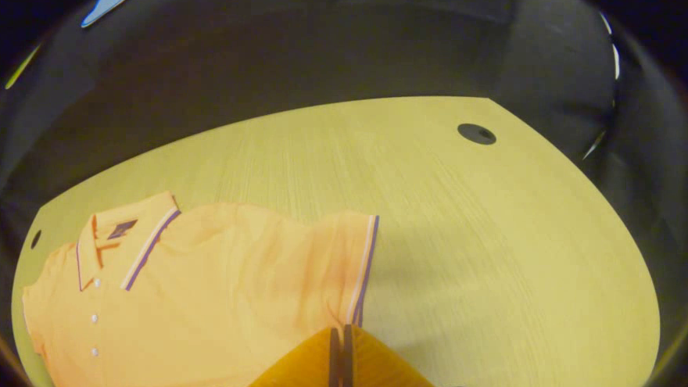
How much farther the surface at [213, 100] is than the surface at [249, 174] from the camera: 7.9 cm.
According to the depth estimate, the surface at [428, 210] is 21.3 cm from the camera.
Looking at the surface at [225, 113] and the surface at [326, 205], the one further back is the surface at [225, 113].
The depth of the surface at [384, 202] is 22.2 cm.
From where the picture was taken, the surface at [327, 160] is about 27.6 cm away.
